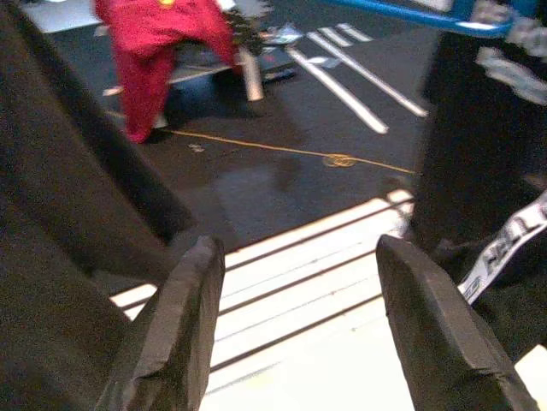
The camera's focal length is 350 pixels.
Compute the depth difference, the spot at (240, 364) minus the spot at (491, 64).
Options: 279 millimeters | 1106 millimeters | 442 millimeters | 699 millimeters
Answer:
279 millimeters
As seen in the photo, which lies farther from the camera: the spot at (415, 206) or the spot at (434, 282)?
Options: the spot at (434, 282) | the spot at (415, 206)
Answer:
the spot at (415, 206)
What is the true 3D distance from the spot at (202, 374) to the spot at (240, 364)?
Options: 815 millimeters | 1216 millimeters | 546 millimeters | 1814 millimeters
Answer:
815 millimeters
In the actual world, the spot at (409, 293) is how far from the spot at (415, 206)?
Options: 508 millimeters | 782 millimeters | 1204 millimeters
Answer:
782 millimeters
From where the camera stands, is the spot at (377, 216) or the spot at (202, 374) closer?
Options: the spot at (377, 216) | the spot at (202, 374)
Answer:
the spot at (202, 374)
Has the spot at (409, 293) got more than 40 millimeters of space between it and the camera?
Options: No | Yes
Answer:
Yes
